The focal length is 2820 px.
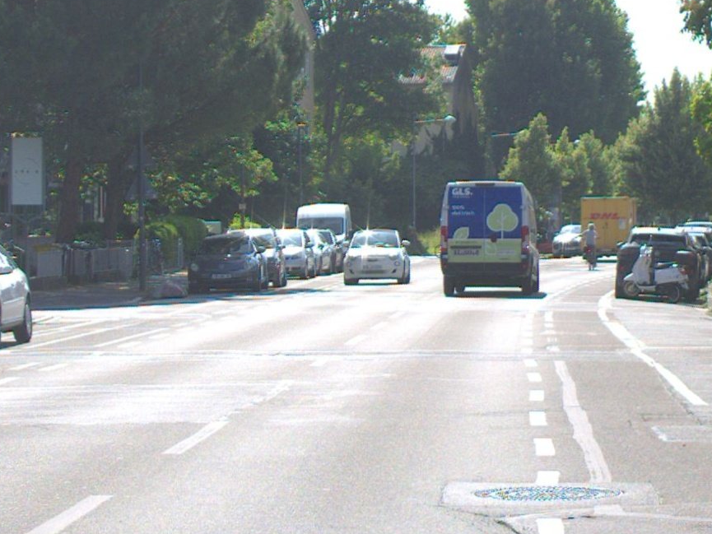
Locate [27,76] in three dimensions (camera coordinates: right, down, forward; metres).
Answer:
(-7.42, -4.28, 63.56)

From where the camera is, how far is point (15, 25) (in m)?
63.6

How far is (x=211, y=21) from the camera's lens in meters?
70.3

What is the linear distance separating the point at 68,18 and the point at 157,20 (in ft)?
7.13

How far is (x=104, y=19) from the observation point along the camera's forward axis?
2607 inches

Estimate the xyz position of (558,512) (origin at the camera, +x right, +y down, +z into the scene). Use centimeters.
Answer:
(107, 129, 1495)

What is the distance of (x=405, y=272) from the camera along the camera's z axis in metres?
78.1

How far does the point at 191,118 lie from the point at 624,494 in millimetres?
51481

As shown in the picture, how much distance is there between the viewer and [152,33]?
2612 inches

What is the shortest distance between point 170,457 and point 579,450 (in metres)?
2.81

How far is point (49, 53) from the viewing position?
6404 centimetres

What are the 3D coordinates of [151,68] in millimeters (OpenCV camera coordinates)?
(-4782, -4612, 65904)

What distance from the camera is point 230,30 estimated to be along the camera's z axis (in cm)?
7051

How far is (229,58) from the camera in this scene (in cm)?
7223

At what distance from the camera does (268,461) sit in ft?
58.8
